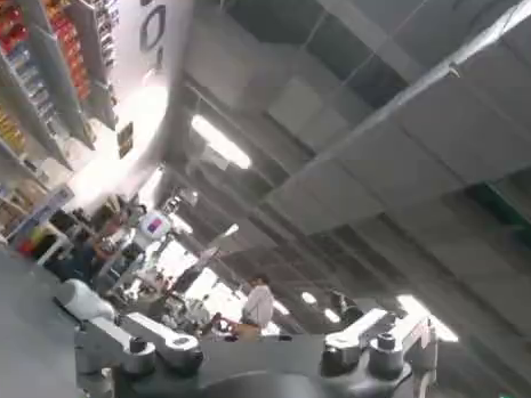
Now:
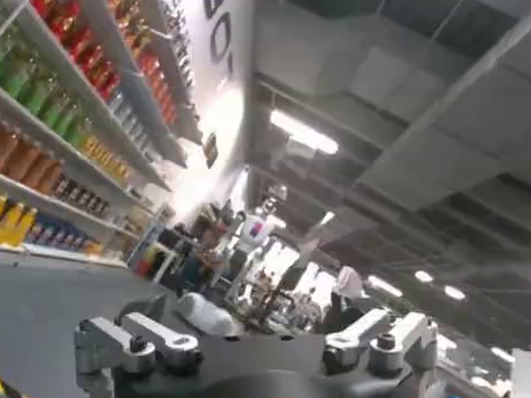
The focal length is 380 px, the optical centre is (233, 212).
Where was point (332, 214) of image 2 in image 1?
[236, 227]
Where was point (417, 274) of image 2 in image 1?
[303, 295]
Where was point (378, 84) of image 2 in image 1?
[294, 112]
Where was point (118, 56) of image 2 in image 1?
[28, 8]
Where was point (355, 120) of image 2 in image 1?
[270, 141]
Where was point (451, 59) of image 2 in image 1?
[357, 105]
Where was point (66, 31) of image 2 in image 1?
out of view
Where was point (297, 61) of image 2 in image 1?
[226, 72]
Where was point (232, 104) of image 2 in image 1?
[155, 99]
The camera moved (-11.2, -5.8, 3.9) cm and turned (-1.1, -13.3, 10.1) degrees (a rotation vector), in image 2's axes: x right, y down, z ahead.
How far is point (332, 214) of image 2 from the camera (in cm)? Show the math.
Match in image 1: (236, 227)
Lens distortion: small
Without the rotation = (236, 227) rotated by (1.1, 13.3, -10.1) degrees = (328, 211)
Shift in x = 328 - 332 = -4 px, too small to triangulate
Estimated depth ≈ 812.1 cm
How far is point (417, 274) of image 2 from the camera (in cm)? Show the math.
Match in image 1: (303, 295)
Lens distortion: small
Without the rotation = (303, 295) rotated by (1.1, 13.3, -10.1) degrees = (414, 271)
Shift in x = 414 - 417 = -3 px, too small to triangulate
Estimated depth ≈ 812.5 cm
